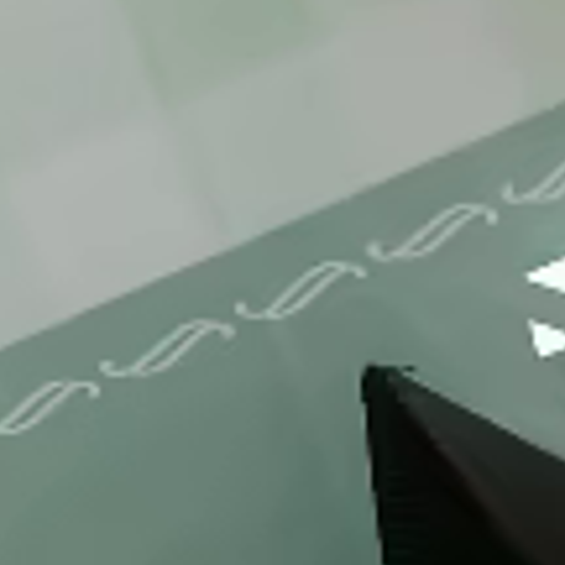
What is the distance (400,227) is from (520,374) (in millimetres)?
57

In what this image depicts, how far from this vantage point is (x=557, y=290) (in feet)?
1.08

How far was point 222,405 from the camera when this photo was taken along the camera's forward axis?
313mm

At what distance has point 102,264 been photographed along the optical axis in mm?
288

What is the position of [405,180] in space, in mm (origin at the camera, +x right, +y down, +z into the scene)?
(29, -24, 304)

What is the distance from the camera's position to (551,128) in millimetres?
311

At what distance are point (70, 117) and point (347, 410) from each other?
4.20 inches

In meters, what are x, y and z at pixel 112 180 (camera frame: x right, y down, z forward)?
(-0.038, -0.023, 0.281)

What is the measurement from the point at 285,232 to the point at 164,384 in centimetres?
4.7

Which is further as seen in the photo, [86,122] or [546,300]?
[546,300]

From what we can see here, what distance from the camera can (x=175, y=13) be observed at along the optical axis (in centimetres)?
27.0

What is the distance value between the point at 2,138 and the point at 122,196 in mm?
31

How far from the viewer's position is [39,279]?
28.5 centimetres

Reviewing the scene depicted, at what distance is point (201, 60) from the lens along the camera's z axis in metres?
0.28

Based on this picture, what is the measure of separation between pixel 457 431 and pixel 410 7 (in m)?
0.20

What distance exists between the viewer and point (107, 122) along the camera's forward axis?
0.28 m

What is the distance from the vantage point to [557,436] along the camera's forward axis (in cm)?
34.8

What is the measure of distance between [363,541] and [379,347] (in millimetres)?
57

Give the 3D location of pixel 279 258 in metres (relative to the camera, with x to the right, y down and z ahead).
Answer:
(-0.001, -0.006, 0.302)
